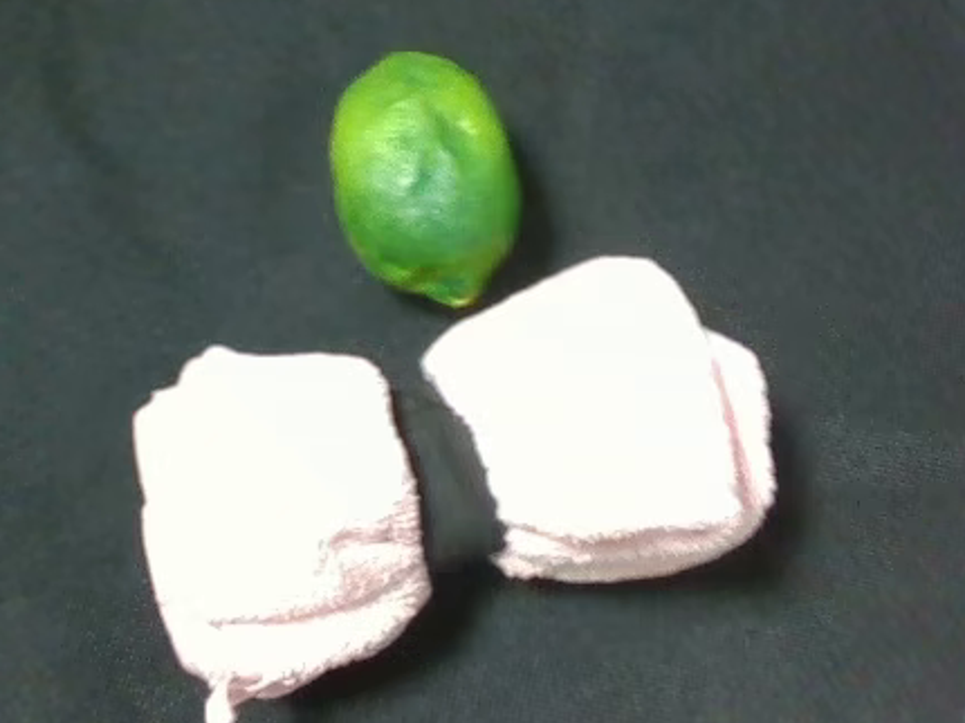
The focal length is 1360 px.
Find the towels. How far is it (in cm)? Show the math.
Pixel: (595, 418)
Edge pixels: (484, 474), (761, 368)
Span in pixels = √((761 − 484)² + (474 − 368)²) = 297 px
Physical span ≈ 8.9 cm
Depth = focal length × physical span ÷ span in pixels = 1360 × 8.9 ÷ 297 = 40.8 cm
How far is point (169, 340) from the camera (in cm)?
46.5
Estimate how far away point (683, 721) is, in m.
0.42
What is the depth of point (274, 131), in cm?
49.6
